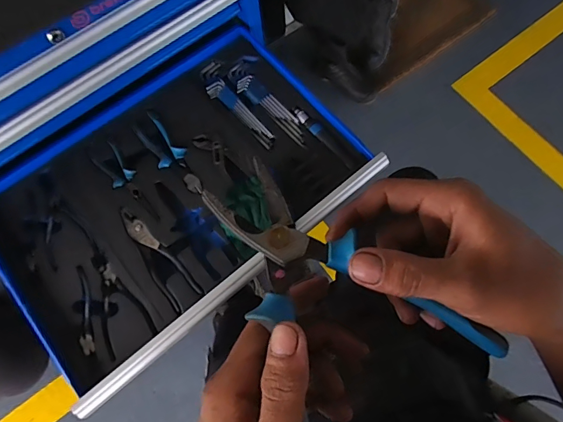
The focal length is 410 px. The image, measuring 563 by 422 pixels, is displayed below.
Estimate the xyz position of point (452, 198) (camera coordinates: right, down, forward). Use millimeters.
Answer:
(101, -7, 238)

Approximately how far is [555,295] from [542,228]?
64.88 inches

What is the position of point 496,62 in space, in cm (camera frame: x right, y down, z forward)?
(81.4, -56.1, 151.6)

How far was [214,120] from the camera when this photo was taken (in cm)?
77.2

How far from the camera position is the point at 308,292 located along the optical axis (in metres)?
0.273

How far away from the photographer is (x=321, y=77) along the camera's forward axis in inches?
63.64

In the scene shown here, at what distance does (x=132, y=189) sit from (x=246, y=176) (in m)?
0.200

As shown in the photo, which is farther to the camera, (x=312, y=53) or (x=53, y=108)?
(x=312, y=53)

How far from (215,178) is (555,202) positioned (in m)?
1.402

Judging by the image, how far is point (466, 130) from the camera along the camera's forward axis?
1.611 m

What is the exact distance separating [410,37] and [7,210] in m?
1.637

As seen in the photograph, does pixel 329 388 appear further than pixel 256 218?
No

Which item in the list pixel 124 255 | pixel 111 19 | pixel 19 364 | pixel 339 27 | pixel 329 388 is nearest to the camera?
pixel 329 388

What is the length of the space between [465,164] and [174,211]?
1358mm

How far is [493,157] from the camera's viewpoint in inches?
63.14

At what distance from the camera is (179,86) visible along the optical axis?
80.4 cm

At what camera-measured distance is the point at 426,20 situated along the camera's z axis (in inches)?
68.10

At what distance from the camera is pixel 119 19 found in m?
0.631

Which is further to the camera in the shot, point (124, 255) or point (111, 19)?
point (124, 255)

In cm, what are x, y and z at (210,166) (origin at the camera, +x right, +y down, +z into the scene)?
(-12.5, -8.0, 74.1)

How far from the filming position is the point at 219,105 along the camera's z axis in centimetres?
78.7

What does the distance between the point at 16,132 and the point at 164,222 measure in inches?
11.22

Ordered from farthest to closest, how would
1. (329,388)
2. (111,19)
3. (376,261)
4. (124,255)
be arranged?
(124,255)
(111,19)
(329,388)
(376,261)
